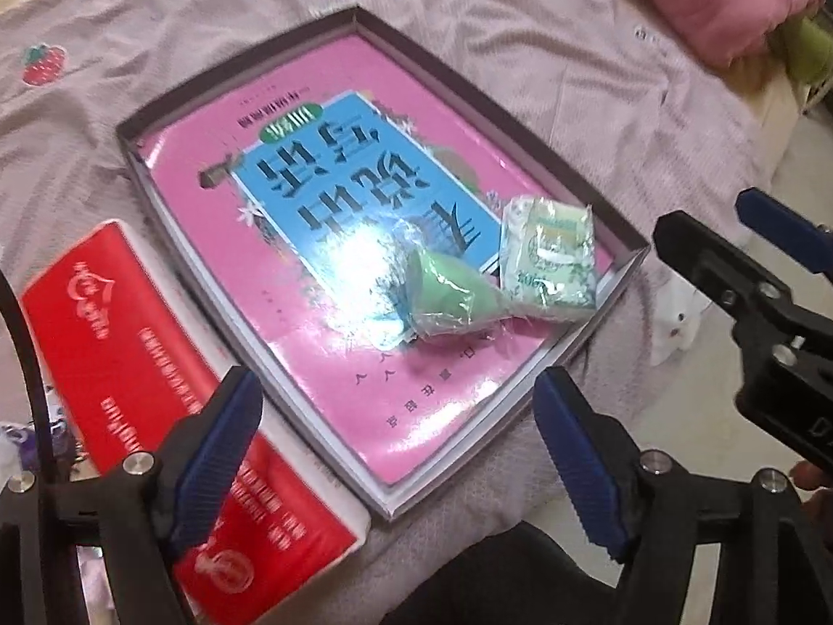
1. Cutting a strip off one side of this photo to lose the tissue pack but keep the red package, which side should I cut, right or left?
right
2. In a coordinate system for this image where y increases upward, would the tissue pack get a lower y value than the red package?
no
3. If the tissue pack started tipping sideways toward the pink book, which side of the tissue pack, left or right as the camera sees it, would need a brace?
left
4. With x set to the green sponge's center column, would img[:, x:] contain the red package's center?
no
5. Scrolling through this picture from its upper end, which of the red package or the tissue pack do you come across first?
the tissue pack
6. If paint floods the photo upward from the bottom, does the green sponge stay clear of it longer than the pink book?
no
